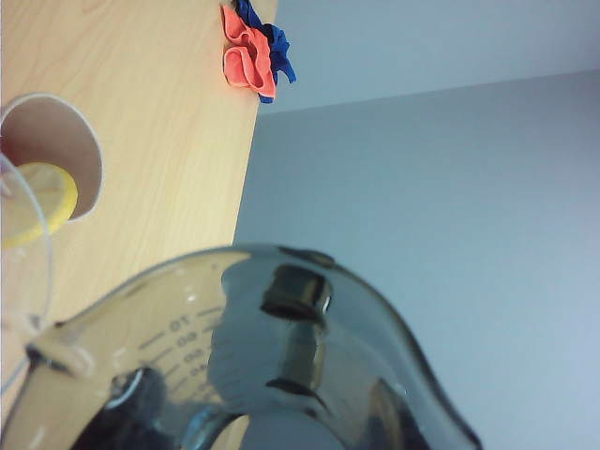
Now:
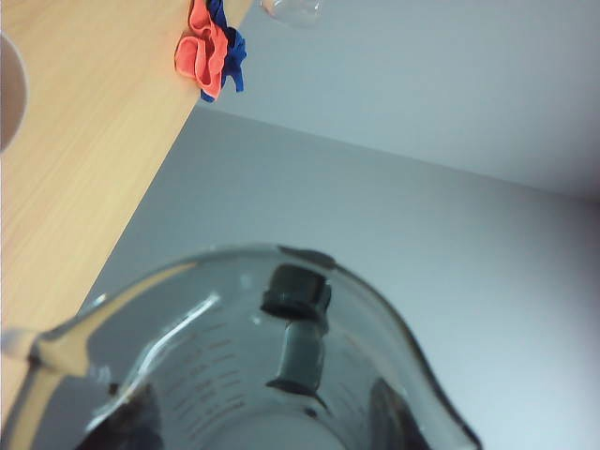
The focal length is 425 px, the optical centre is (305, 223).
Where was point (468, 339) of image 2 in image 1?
out of view
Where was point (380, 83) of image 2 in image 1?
[435, 18]
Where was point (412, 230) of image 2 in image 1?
[521, 157]
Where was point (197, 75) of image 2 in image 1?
[249, 81]
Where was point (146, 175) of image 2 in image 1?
[235, 190]
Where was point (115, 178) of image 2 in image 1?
[209, 201]
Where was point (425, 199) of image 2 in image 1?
[525, 120]
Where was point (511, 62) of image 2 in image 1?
out of view
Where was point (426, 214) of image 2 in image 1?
[531, 136]
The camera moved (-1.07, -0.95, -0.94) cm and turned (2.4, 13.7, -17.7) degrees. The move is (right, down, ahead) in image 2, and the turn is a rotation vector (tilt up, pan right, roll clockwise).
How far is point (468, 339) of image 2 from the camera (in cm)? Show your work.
In image 1: out of view, so can't triangulate
Depth by eye ≈ 164.4 cm
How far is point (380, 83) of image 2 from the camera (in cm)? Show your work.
In image 1: (435, 18)
Lens distortion: small
With the camera's turn undone = (435, 18) rotated by (-2.4, -13.7, 17.7) degrees = (378, 81)
Parallax in x = 378 − 380 = -2 px, too small to triangulate
Depth by eye ≈ 189.4 cm
